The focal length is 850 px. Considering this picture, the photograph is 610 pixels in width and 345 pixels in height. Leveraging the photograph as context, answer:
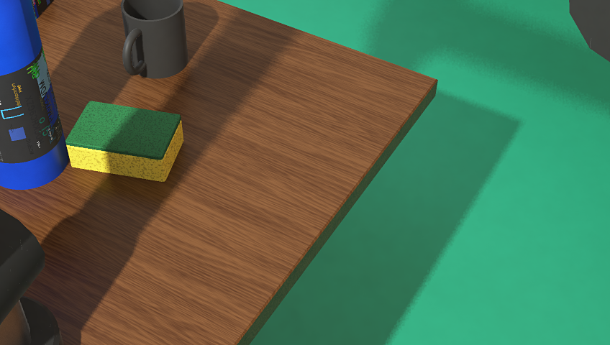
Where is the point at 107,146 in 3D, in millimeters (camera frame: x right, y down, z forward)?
(-212, -28, 913)

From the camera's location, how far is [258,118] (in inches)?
39.77

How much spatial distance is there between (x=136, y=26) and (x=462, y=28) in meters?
1.348

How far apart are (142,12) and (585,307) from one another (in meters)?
0.992

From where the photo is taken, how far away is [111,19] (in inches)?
45.20

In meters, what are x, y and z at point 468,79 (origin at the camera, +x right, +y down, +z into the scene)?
(0.394, -0.224, 2.047)

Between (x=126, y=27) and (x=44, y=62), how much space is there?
0.183m

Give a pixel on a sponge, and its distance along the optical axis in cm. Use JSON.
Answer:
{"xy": [125, 141], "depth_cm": 91.9}

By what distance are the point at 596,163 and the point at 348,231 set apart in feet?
1.919

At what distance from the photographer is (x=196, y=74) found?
1067mm

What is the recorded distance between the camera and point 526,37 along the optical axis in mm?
2175

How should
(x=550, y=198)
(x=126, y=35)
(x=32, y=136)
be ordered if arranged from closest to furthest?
(x=32, y=136)
(x=126, y=35)
(x=550, y=198)

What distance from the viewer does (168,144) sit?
3.023 ft

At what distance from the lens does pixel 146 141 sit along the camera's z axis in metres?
0.920

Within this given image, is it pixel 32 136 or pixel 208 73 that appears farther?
pixel 208 73

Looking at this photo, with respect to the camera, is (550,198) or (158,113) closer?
(158,113)

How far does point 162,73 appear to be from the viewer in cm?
105.6

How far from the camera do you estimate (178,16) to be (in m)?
1.020
